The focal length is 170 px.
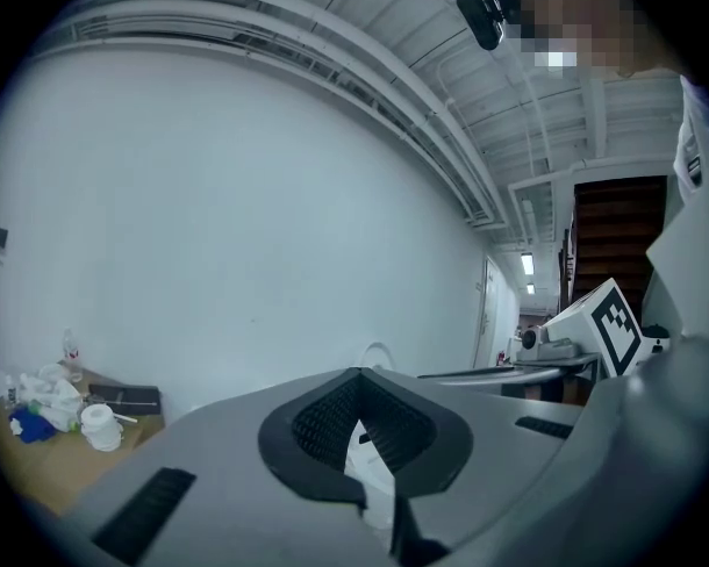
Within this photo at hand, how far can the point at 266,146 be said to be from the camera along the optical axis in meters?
0.723

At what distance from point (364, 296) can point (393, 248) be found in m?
0.433

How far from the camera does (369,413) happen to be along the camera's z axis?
3.72 inches

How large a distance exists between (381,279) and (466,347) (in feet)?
6.080

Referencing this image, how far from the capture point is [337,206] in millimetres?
971

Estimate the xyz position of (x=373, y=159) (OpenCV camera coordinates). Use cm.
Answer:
(14.0, -92.6, 114.3)

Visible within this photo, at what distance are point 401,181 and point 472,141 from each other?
841 mm

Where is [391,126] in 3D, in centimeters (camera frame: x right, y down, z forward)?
(27.4, -119.9, 104.7)

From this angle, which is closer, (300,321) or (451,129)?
(300,321)

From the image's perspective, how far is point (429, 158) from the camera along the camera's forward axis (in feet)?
4.230

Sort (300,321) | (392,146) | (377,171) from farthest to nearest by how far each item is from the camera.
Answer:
(392,146), (377,171), (300,321)

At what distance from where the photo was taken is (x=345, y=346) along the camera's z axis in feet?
3.260

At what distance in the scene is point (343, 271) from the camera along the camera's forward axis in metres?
0.990

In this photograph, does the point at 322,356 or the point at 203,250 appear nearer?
the point at 203,250

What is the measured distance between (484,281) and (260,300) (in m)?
3.106

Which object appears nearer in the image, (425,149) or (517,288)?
(425,149)

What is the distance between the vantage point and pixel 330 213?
3.107 feet

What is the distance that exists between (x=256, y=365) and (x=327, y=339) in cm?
37.9

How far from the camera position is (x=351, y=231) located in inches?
40.40

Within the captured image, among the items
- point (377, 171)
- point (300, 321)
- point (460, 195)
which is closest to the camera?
point (300, 321)

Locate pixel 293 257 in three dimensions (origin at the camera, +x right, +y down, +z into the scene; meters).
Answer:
(-0.298, -0.127, 0.828)

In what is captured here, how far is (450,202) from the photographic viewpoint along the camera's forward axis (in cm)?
184.6

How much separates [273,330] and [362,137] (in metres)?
1.417
